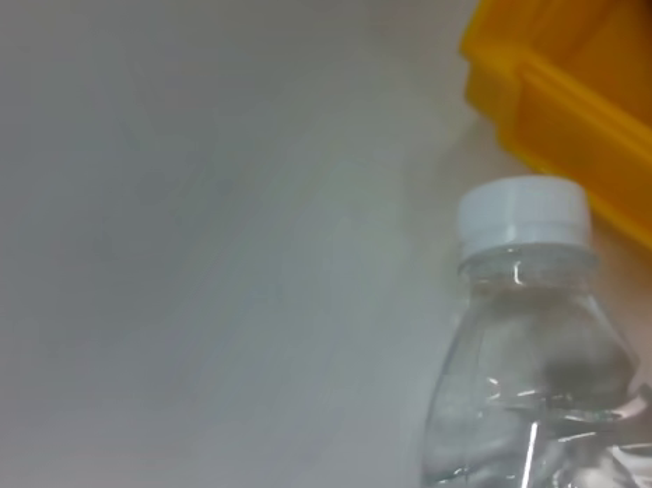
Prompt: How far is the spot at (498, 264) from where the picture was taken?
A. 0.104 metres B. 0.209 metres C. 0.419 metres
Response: B.

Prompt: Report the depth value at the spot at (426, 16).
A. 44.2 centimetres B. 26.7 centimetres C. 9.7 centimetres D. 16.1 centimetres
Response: B.

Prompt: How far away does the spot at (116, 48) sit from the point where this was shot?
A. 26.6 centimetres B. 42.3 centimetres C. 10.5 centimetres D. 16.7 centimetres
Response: A.

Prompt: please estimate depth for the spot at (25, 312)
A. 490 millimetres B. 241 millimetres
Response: B.

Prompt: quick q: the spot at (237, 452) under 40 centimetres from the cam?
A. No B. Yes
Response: B.

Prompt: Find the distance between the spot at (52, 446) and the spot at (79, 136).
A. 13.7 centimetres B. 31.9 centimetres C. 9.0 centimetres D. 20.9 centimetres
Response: C.

